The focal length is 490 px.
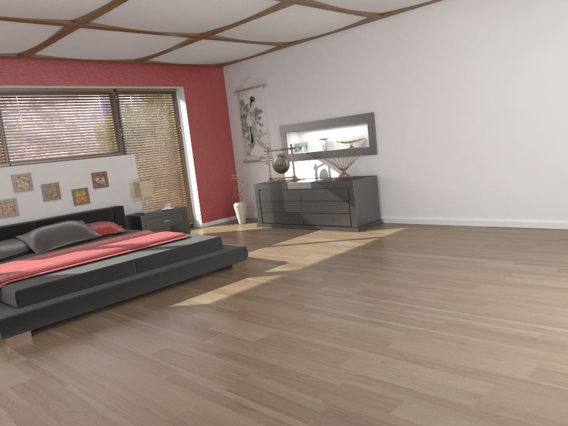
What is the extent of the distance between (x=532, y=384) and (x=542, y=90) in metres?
3.52

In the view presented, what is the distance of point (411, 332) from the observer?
107 inches

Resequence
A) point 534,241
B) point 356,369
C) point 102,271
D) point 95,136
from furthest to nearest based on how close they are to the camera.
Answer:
point 95,136 → point 534,241 → point 102,271 → point 356,369

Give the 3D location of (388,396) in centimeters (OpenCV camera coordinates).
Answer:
(44, 78, 209)

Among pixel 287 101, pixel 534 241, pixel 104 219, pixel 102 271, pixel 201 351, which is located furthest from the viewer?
pixel 287 101

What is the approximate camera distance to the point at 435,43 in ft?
17.4

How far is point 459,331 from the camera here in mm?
2669

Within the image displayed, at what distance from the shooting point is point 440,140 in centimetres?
547

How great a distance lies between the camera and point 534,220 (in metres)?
4.93

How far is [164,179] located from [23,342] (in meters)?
4.15

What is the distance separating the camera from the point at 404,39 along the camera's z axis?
5.55m

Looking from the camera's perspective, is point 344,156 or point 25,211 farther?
point 344,156

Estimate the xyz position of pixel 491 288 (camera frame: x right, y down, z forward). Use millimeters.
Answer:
(1390, 507, 3292)

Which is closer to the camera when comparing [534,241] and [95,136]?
[534,241]

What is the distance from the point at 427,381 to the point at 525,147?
3.51 meters

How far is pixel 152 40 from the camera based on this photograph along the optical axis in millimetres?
5247

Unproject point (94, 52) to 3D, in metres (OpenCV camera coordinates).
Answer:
(-2.07, -1.75, 5.36)

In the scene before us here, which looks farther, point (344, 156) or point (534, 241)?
point (344, 156)

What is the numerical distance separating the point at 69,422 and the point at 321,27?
462 centimetres

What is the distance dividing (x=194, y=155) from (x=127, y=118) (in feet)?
3.56

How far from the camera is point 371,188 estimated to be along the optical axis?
19.6ft

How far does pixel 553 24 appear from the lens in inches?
178

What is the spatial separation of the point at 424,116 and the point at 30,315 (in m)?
4.35
